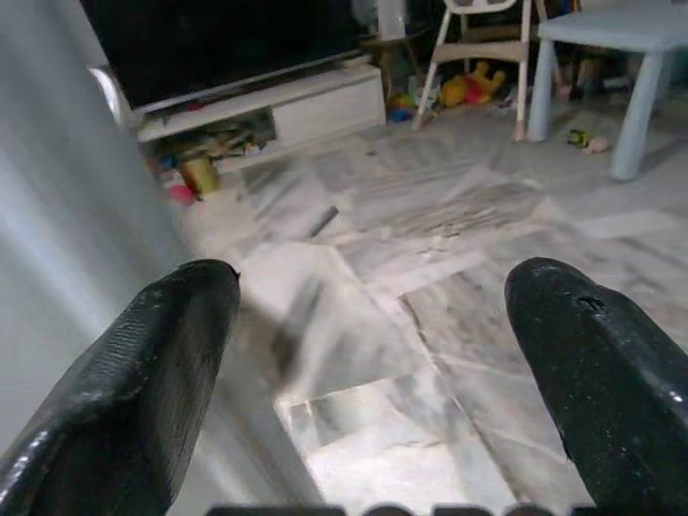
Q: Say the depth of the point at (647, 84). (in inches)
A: About 52.7 inches
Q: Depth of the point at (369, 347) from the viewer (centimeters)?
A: About 109.5 centimeters
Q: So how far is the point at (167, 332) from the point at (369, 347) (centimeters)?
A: About 105.2 centimeters
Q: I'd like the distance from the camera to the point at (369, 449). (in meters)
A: About 0.884 meters
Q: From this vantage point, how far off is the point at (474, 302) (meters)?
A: About 1.155 meters
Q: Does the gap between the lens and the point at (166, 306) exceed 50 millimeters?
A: Yes
